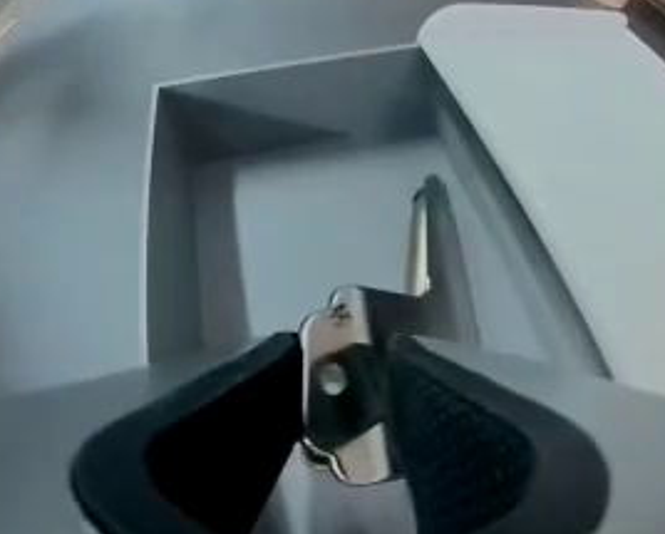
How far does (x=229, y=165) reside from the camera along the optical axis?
179mm

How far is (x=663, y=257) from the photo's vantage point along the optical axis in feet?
0.32

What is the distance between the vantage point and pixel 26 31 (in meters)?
0.23

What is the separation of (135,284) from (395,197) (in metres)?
0.13

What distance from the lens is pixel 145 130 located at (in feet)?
0.65

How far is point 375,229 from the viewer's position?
0.563ft

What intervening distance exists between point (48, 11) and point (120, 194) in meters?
0.25

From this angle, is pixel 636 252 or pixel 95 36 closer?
pixel 636 252

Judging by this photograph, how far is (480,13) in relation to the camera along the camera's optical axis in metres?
0.14

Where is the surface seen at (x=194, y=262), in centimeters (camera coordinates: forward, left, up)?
(15.7, 5.8, 0.0)

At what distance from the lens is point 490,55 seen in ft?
0.43

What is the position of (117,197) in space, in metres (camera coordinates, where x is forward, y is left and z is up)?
(0.180, 0.113, 0.031)

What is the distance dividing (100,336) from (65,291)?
1.17 inches

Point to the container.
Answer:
(184, 199)

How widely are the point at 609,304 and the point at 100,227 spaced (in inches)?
8.31

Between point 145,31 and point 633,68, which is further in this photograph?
point 145,31

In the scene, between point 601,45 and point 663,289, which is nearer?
point 663,289

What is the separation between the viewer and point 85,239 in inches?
6.67
